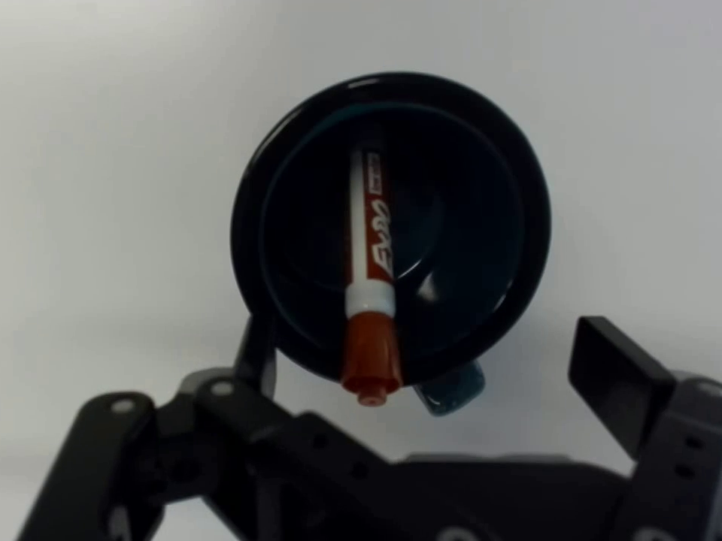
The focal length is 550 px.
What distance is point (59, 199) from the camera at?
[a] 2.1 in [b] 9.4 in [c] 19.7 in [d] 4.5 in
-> [b] 9.4 in
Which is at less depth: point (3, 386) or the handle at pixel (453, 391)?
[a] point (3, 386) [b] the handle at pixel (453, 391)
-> [b] the handle at pixel (453, 391)
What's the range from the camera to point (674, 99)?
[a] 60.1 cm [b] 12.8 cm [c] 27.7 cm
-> [c] 27.7 cm
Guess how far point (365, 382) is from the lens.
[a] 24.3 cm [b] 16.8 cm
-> [b] 16.8 cm
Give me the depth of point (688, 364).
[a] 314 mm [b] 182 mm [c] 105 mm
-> [a] 314 mm
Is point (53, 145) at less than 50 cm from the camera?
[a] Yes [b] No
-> [a] Yes
